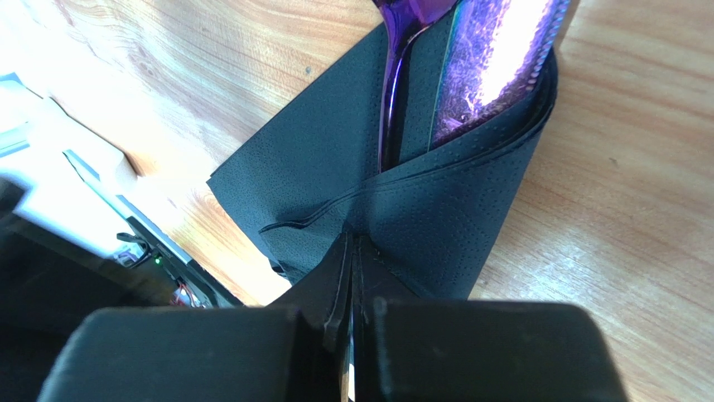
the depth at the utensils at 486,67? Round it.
Close to 0.08 m.

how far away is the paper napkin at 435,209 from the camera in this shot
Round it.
Roughly 0.11 m from the viewpoint.

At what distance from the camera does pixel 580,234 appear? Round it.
It's roughly 0.09 m from the lens.

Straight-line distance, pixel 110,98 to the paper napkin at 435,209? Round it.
Best guess: 0.27 m.

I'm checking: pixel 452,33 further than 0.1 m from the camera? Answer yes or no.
no

